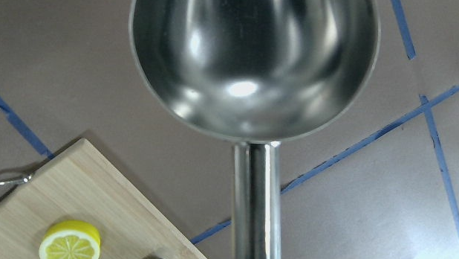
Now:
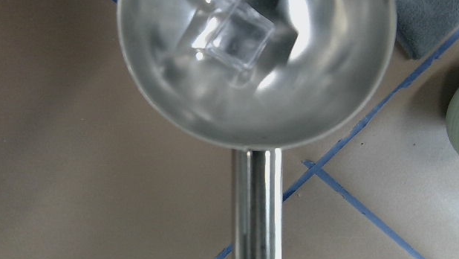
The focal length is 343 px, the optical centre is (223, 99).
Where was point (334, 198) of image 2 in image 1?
[429, 143]
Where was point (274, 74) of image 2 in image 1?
out of view
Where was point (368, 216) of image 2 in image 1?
[446, 173]
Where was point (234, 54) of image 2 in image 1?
out of view
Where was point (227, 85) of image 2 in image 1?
out of view
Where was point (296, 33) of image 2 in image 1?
out of view
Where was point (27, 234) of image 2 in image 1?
hidden
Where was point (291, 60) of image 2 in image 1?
out of view
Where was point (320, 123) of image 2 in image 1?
moved
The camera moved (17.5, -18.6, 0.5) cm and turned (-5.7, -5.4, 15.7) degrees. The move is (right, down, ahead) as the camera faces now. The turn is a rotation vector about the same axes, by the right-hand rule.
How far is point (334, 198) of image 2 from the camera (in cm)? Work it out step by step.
Same point in image 1: (429, 143)
Lens distortion: small
Without the rotation = (429, 143) rotated by (5.7, 5.4, -15.7) degrees = (475, 45)
Shift in y = 45 - 198 = -153 px
Pixels from centre = 45 - 99 = -54 px
Depth = (focal length * move down - pixels from centre * move ahead) / shift = (343 * (-18.6) - (-54) * 0.5) / (-153) = (-6379.8 - (-27)) / (-153) = -6352.8 / (-153) = 41.5 cm
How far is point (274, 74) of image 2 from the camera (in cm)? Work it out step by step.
Same point in image 1: out of view, so can't triangulate
Estimated depth ~ 13.9 cm
